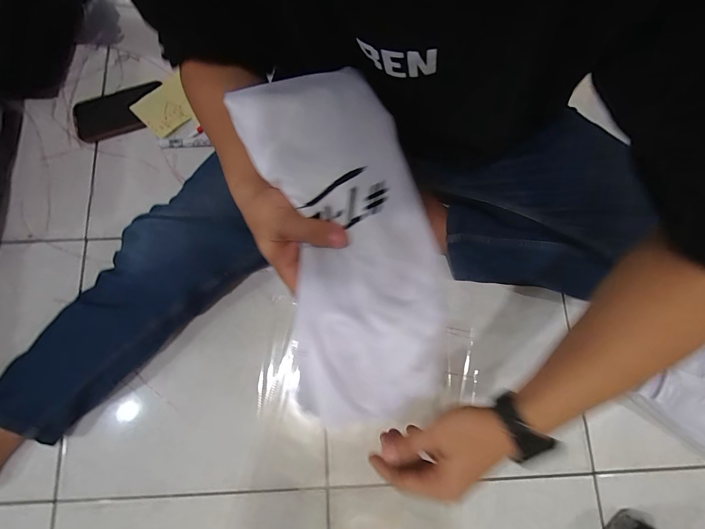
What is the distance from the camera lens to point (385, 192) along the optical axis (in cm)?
27.6

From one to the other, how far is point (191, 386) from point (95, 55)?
0.647 metres

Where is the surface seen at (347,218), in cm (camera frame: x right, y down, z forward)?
(-0.4, -3.7, 27.4)

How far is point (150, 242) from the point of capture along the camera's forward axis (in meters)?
0.444

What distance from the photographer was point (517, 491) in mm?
501

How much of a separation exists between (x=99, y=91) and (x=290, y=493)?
768 millimetres

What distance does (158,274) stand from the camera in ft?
1.501

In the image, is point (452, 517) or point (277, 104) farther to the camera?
point (452, 517)

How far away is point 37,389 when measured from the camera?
46.0 centimetres

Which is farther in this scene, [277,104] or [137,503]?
[137,503]

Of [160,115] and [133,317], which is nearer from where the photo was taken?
[133,317]

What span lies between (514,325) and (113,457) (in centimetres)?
64.9

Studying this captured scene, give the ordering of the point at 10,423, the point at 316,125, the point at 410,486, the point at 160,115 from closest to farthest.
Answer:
the point at 316,125, the point at 410,486, the point at 10,423, the point at 160,115

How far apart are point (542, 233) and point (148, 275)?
1.779 feet

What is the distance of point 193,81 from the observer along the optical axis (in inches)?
14.83

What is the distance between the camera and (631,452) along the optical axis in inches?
21.30

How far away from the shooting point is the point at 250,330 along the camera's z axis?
54.3 centimetres

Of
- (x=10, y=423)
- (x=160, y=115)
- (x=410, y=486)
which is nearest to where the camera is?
(x=410, y=486)

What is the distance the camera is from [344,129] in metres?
0.275

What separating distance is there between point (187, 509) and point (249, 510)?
0.089m

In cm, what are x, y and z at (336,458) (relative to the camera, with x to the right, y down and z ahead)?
(-2.4, 29.2, 50.8)

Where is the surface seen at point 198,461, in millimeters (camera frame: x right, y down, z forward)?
(-228, 292, 500)

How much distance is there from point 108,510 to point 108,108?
0.649 metres
